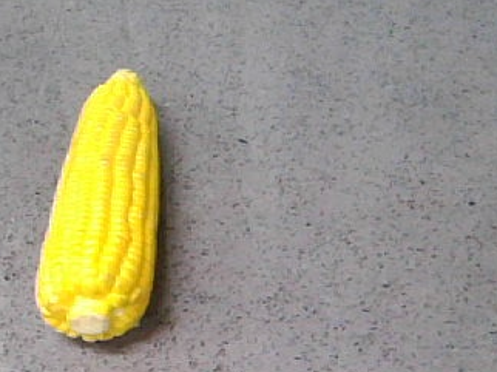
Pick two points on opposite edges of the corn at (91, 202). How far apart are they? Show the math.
Real size ≈ 4.7 cm
Endpoints: (55, 197), (157, 212)
Size in pixels = √((157 - 55)² + (212 - 197)²) = 103 px
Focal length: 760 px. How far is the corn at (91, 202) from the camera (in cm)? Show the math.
Depth = focal length × real size / size in pixels = 760 × 4.7 / 103 = 34.7 cm
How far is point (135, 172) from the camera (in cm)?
35.6
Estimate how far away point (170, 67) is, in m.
0.482
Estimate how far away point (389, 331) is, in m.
0.338
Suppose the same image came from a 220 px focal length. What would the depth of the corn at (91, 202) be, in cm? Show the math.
Depth = focal length × real size / size in pixels = 220 × 4.7 / 103 = 10.0 cm
